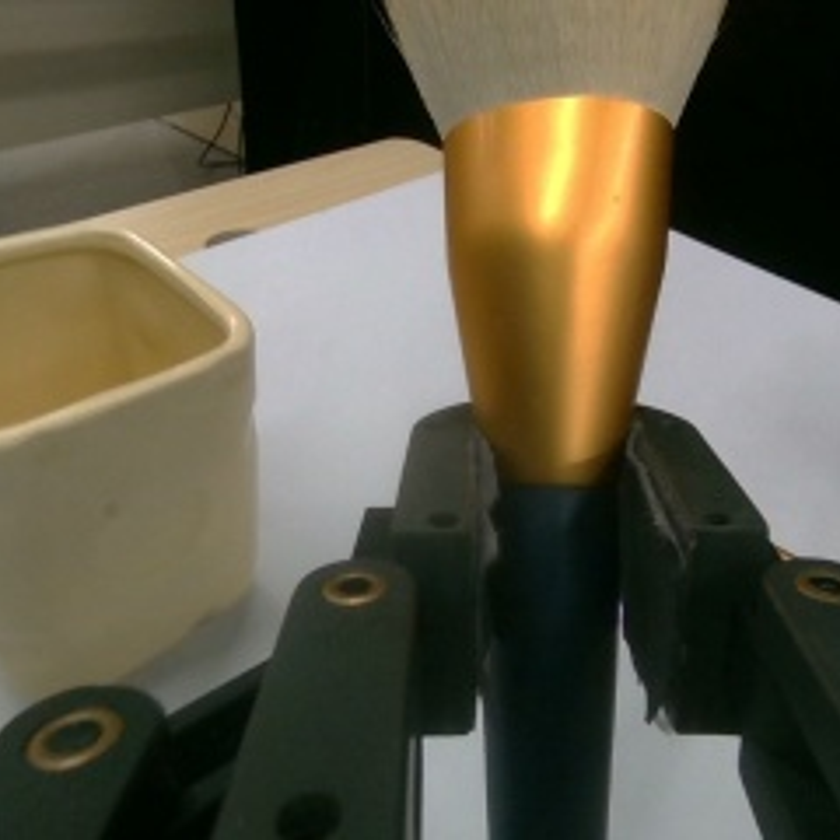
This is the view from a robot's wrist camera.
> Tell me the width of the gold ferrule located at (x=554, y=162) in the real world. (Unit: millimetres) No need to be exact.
22 mm
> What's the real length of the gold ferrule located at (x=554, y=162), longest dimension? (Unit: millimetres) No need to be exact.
40 mm
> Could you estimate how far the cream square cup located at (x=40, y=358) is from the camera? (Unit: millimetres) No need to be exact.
232 mm
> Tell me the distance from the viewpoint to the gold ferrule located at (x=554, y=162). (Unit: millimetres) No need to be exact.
76 mm
